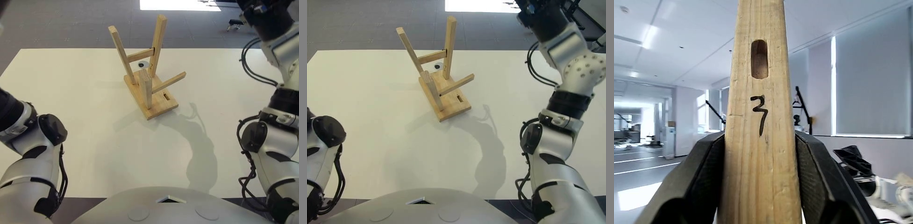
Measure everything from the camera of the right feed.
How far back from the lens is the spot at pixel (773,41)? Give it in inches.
4 in, roughly.

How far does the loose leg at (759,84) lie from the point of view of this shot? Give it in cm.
Roughly 9 cm from the viewpoint.

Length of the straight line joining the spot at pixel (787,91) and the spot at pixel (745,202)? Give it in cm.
It's about 6 cm.

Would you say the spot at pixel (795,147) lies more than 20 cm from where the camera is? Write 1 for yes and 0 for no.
0

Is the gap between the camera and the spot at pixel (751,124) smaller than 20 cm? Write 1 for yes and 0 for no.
1

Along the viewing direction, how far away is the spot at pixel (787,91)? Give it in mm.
86 mm, roughly.

